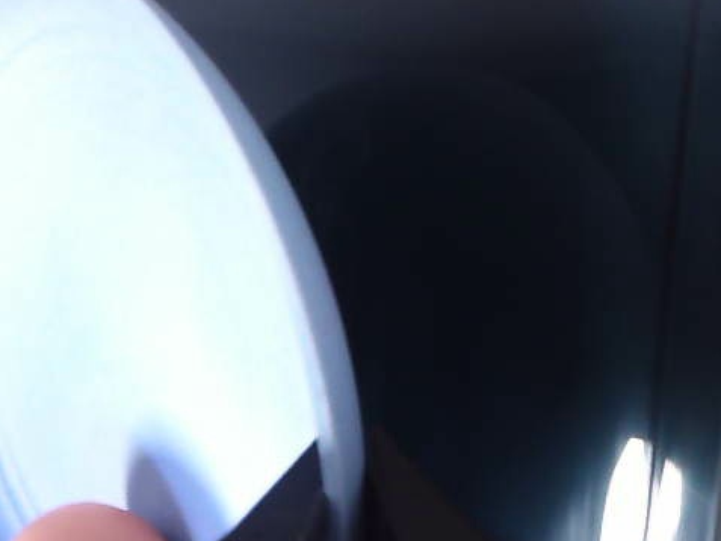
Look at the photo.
What's the 3D distance the point at x=183, y=227 to the point at x=156, y=200? (Unit: cm) Round it.

1

How much distance separates the camera from the point at x=612, y=238? (Unit: cm) Round it.

14

What distance is there between the point at x=522, y=452 and the point at x=510, y=58? (Unit: cm) Round it.

9

Can you tell me whether the point at x=413, y=12 or the point at x=6, y=165 is closer to the camera?

point at x=413, y=12

What is the distance between the camera and the point at x=522, y=452? (Unit: cm) Round it.

15

